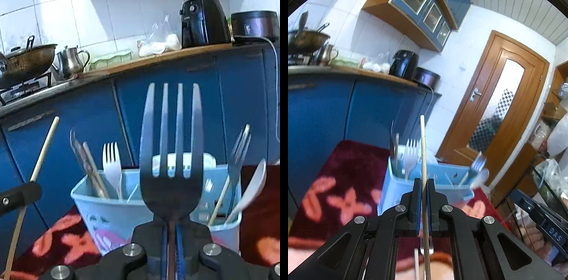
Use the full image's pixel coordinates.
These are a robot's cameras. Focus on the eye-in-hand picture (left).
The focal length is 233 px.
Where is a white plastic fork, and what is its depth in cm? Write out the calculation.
Position in the image: (112, 163)
Opposite edges: (108, 143), (116, 193)
Span in the image = sqrt((116 - 108)^2 + (193 - 143)^2) = 51 px
Physical span ≈ 6.7 cm
Distance = focal length * physical span / span in the image = 233 * 6.7 / 51 = 30.6 cm
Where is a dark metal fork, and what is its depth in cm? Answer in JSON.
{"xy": [172, 193], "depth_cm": 9.4}
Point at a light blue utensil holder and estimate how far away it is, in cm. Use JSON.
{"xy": [107, 216], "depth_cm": 24.5}
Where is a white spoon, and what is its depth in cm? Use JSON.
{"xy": [255, 182], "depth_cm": 22.1}
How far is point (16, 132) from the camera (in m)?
0.578
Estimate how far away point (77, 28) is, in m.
1.033
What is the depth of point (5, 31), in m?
0.825
